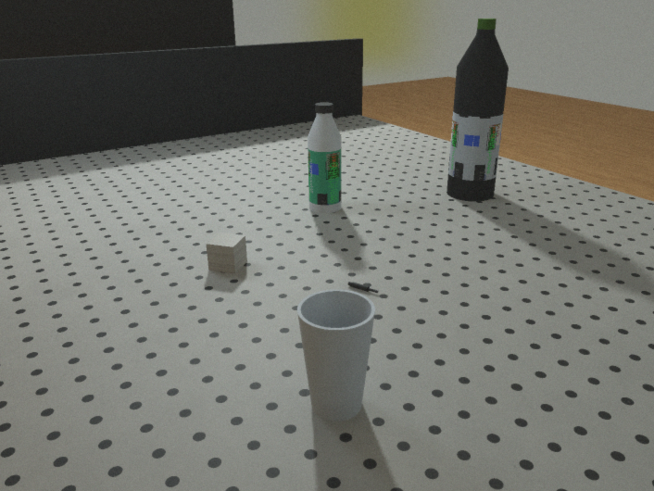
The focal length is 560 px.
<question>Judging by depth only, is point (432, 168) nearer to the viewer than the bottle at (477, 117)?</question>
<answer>no</answer>
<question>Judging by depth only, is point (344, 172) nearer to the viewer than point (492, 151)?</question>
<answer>no</answer>
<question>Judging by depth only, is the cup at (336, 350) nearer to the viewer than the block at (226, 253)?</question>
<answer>yes</answer>
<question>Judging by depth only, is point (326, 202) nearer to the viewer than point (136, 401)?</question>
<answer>no</answer>
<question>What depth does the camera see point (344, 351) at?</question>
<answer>475 mm</answer>
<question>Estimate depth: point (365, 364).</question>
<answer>501 mm</answer>
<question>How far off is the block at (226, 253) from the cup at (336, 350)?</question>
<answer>341 mm</answer>
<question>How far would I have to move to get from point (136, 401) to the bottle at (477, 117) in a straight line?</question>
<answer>717 mm</answer>
